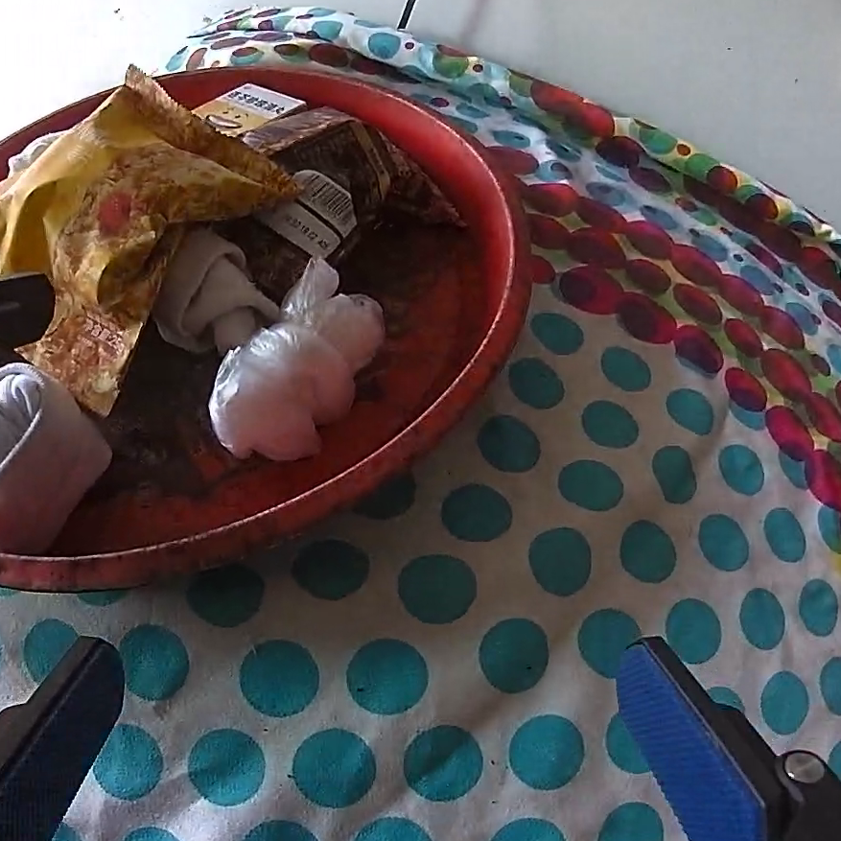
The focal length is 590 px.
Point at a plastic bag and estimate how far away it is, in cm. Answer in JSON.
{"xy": [285, 381], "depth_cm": 19.0}
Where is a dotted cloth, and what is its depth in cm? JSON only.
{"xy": [370, 818], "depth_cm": 15.6}
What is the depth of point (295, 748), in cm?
16.6
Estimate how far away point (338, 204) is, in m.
0.229
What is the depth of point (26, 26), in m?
0.596
